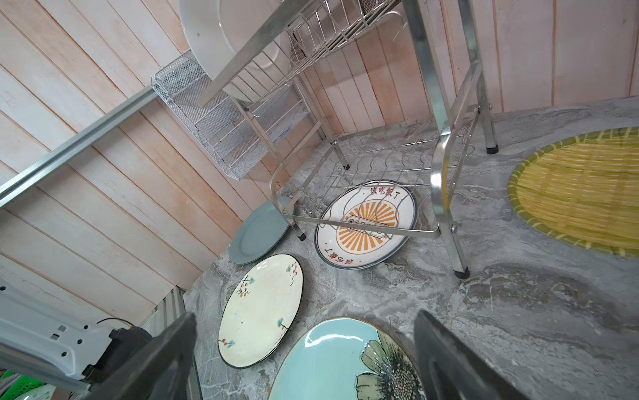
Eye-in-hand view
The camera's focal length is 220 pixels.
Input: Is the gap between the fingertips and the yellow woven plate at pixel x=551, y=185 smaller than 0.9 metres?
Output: Yes.
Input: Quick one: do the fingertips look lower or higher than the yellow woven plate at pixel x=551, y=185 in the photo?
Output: Lower.
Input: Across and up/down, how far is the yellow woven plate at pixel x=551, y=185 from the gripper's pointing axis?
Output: Right by 0.317 metres and down by 0.029 metres.
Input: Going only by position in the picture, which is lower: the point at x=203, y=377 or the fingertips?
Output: The point at x=203, y=377.
